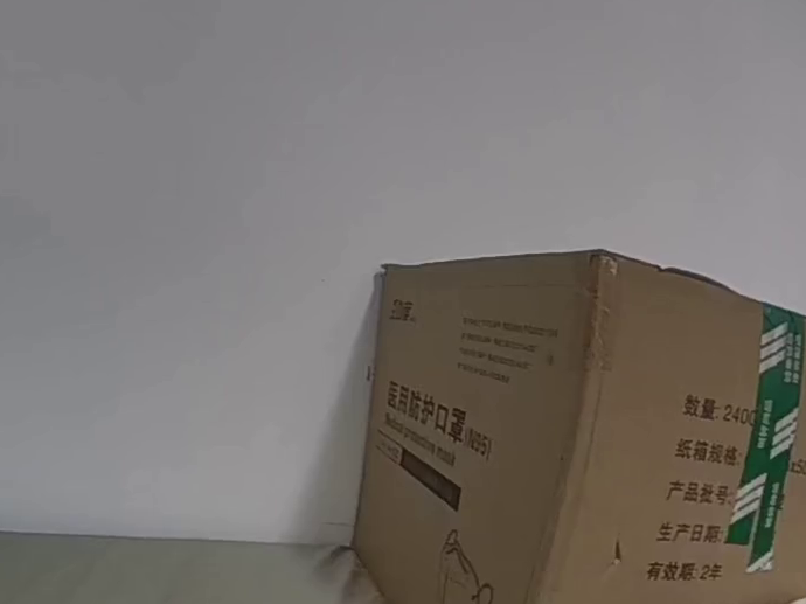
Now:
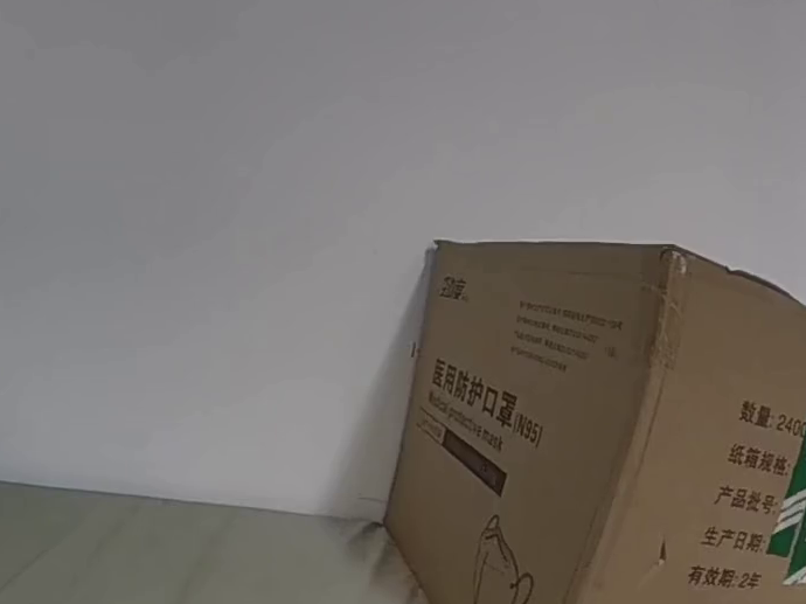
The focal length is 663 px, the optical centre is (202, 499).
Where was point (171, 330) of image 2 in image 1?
[128, 370]
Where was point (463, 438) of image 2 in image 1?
[418, 457]
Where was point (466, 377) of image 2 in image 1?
[418, 397]
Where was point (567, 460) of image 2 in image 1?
[516, 470]
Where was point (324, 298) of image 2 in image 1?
[276, 329]
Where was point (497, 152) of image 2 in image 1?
[437, 173]
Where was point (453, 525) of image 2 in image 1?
[416, 542]
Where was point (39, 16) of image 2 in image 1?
out of view
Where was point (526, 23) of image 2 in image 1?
[459, 43]
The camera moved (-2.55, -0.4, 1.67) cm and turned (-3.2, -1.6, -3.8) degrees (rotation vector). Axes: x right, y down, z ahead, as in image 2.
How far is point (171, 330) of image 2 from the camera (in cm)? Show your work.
Match in image 1: (128, 370)
Lens distortion: small
With the camera's turn undone = (128, 370) rotated by (3.2, 1.6, 3.8) degrees = (156, 327)
Shift in x = 156 - 171 = -15 px
Pixels from centre = 156 - 202 = -46 px
Depth = (focal length · move right - pixels from centre · move ahead) / shift = (663 · (-2.55) - (-46) · 1.67) / (-15) = (-1690.65 - (-76.82)) / (-15) = -1613.83 / (-15) = 107.6 cm
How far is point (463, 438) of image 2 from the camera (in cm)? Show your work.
Match in image 1: (418, 457)
Lens distortion: too large to triangulate
Depth ≈ 85.9 cm
